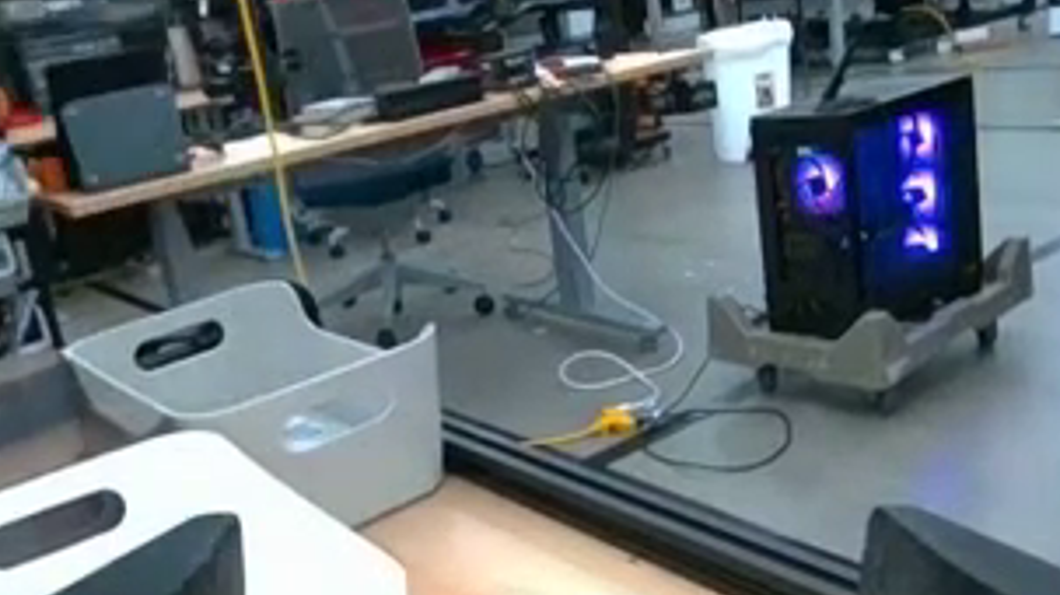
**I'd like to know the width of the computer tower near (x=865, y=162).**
Close to 53.1 cm.

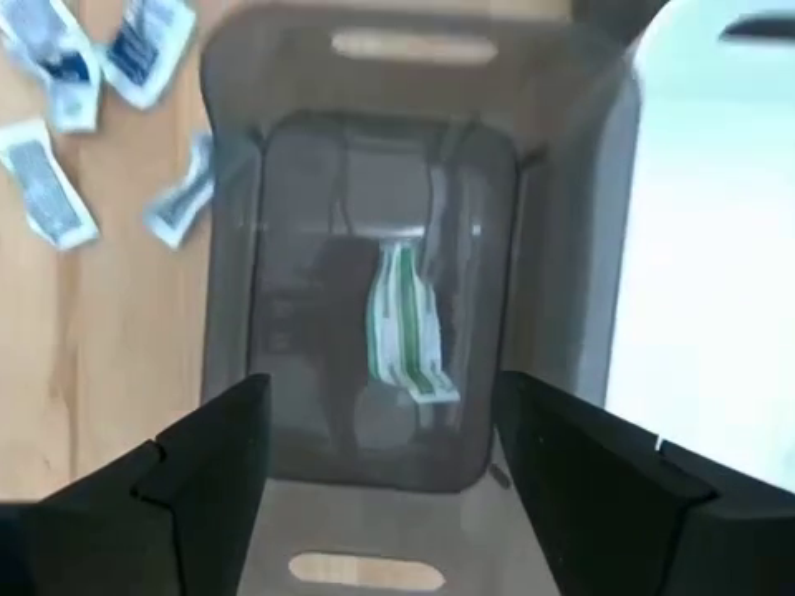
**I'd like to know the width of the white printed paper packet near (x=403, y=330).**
Close to 3.4 cm.

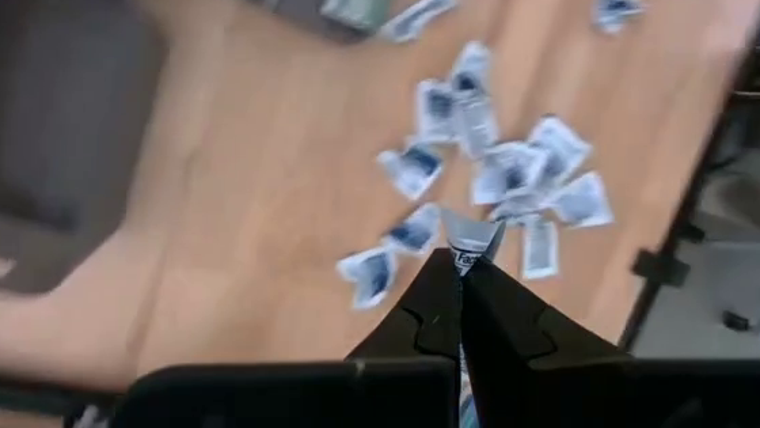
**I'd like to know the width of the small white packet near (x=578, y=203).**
Close to 4.9 cm.

